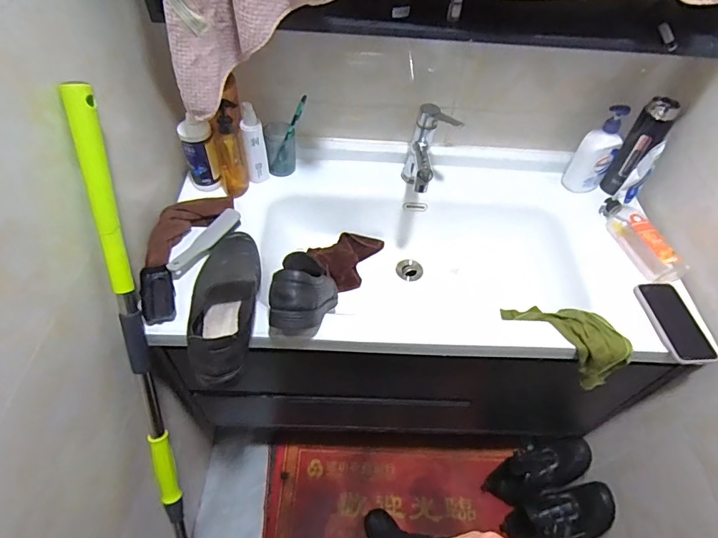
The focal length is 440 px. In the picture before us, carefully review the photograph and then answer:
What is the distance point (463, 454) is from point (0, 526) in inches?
46.85

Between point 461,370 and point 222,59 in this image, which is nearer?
point 222,59

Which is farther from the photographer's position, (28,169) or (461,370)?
(461,370)

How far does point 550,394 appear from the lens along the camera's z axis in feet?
3.764

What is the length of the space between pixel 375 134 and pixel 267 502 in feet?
3.483

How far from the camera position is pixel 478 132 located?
104.1cm

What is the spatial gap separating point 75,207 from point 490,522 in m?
1.257

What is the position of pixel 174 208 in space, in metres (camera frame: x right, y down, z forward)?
(-0.352, -0.115, 0.835)

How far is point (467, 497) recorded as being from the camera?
1271 millimetres

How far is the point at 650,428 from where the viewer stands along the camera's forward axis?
94.7cm

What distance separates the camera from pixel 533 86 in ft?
3.338

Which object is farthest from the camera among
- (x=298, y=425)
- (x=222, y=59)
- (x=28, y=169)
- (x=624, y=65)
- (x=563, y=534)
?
(x=298, y=425)

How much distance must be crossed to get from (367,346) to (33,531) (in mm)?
505

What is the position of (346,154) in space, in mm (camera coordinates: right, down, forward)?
(-29, -268, 1028)

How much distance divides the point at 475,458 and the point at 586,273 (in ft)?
2.468

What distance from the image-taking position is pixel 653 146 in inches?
35.65

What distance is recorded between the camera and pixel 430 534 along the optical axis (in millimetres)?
1203

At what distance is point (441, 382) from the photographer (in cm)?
115.6

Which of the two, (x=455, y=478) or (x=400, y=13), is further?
(x=455, y=478)

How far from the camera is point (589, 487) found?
1.083m

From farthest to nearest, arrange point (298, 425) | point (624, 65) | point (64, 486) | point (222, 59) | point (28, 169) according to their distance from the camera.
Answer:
point (298, 425)
point (624, 65)
point (222, 59)
point (64, 486)
point (28, 169)

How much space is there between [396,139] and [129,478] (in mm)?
925

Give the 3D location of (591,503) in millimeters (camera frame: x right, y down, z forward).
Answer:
(571, 576, 1075)
